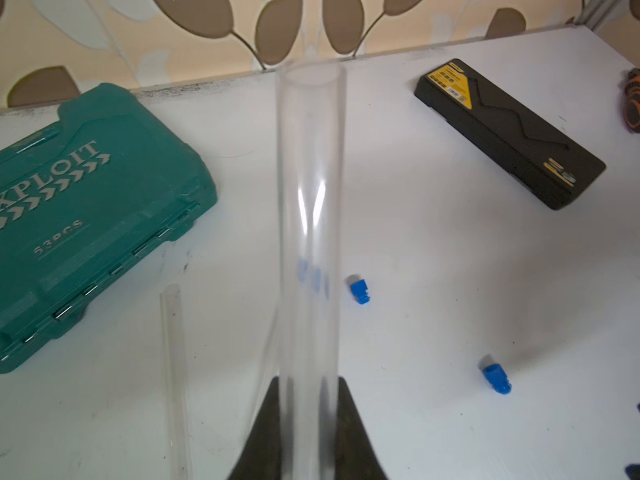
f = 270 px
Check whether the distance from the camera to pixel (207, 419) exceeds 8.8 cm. yes
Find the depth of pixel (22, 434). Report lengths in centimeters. 20.0 cm
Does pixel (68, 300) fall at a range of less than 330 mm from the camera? yes
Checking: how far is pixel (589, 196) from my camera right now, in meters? 0.356 m
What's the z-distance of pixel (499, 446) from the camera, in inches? 9.0 in
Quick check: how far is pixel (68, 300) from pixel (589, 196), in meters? 0.580 m
